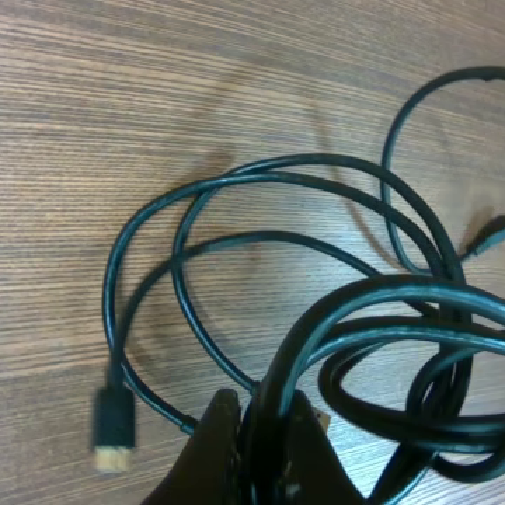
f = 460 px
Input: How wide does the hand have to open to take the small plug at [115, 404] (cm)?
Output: The small plug at [115, 404]: about 1.9 cm.
